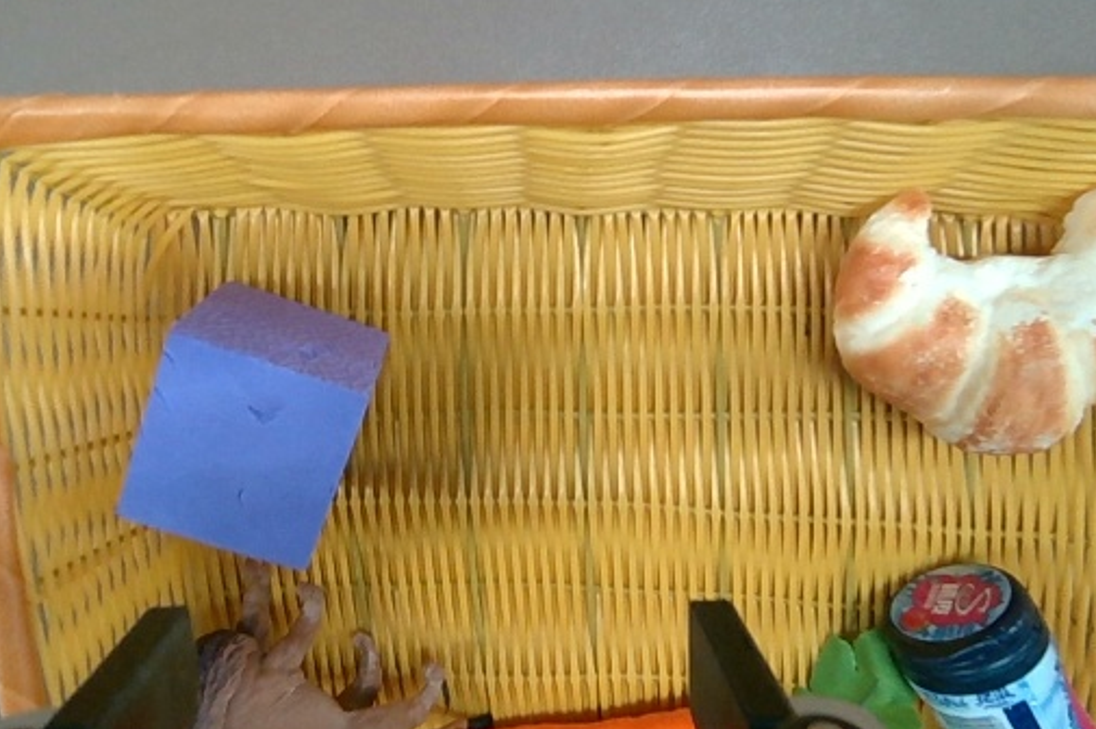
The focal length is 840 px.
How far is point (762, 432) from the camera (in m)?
0.305
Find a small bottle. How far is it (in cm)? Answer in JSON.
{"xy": [986, 645], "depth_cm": 27.0}
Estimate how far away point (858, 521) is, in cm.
30.8
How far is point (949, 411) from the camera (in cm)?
26.0
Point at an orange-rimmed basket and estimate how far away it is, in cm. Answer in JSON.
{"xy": [450, 111], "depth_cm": 22.3}
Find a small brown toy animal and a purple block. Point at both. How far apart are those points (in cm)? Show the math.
Small brown toy animal: at (289, 714), depth ≈ 27.6 cm
Purple block: at (252, 421), depth ≈ 23.9 cm
Gap in the image plane ≈ 10.2 cm
Depth gap = 27.6 - 23.9 = 3.7 cm
Total distance = √(gap in the image plane² + depth gap²) = √(10.2² + 3.7²) = 10.9 cm
